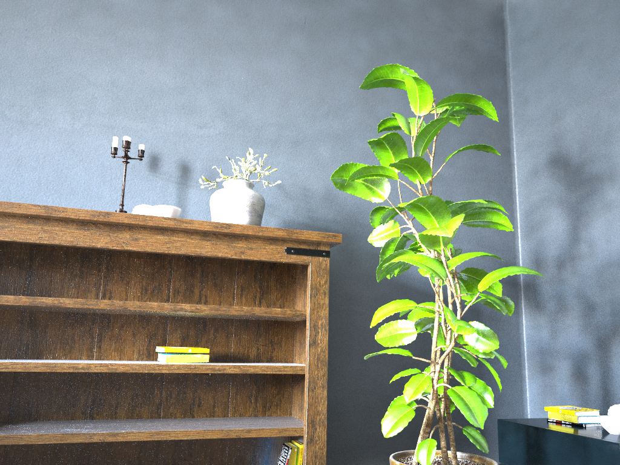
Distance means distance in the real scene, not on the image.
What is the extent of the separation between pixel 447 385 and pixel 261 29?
6.79 feet

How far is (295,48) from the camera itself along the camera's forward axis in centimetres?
293

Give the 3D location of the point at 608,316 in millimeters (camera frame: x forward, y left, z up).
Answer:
(2557, -1423, -361)

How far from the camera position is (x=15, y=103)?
2407mm

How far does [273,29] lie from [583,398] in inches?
97.8

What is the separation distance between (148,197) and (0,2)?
1110 mm

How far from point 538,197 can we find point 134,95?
7.40ft

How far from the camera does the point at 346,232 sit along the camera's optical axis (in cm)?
283

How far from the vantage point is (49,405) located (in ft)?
7.22

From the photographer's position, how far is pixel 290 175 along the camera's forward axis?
9.14 feet

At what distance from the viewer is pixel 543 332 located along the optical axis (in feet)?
9.66

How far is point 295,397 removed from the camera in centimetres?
250

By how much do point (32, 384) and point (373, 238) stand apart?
158cm

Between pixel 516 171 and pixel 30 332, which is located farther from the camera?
pixel 516 171

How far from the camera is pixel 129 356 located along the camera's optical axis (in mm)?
2336

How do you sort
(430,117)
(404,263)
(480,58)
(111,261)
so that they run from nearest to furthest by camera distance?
(404,263)
(111,261)
(430,117)
(480,58)

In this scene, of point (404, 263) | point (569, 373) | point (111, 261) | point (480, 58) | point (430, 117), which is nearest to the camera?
point (404, 263)

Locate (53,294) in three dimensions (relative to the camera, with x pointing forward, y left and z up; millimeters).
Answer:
(2280, 1089, -227)

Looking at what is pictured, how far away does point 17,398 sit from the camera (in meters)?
2.17

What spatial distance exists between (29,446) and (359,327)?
156cm

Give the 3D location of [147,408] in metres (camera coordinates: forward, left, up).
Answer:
(2.32, 0.70, -0.72)

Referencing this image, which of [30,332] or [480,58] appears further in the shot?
[480,58]
